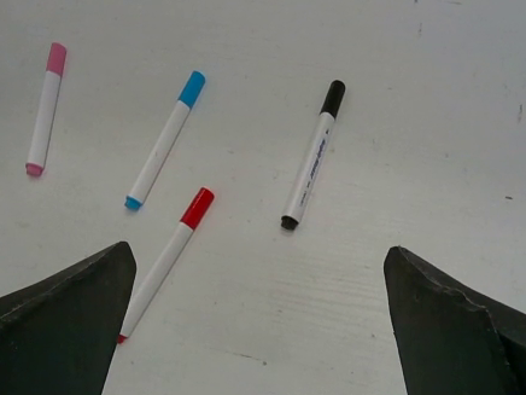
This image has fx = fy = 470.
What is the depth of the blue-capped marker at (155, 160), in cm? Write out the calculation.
True size ≈ 12.2 cm
Edges: (130, 209), (200, 74)
Size in pixels = √((200 − 130)² + (209 − 74)²) = 152 px
Distance = focal length × true size ÷ size in pixels = 470 × 12.2 ÷ 152 = 37.7 cm
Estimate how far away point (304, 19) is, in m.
0.40
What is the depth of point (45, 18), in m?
0.43
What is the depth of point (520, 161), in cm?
33.5
